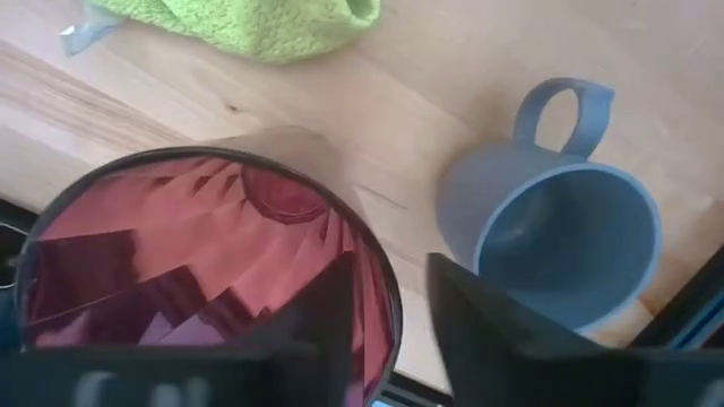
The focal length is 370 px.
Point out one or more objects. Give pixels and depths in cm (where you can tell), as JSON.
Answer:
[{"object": "grey-blue mug", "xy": [566, 226], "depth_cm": 22.0}, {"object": "red ribbed tumbler", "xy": [170, 273]}]

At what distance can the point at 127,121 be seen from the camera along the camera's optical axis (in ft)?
0.741

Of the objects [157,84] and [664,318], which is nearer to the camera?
[157,84]

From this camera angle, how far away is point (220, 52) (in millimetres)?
216

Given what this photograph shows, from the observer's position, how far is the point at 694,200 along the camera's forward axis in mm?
267

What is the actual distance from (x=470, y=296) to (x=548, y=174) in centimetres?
10.5

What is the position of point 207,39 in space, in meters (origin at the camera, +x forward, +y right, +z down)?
(0.190, -0.079, -0.085)

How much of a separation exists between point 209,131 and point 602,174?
0.711 ft

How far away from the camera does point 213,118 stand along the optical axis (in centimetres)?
22.9

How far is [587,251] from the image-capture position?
7.77 inches

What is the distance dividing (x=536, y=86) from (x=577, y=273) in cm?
10.9

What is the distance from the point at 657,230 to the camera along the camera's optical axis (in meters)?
0.163

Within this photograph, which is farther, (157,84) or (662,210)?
(662,210)

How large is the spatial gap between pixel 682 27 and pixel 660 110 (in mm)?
50

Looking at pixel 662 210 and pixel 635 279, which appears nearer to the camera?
pixel 635 279

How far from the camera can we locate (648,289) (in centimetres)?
28.8

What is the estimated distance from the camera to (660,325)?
0.288 meters

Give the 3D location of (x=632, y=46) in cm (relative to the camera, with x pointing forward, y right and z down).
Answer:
(23.1, 17.3, -9.9)
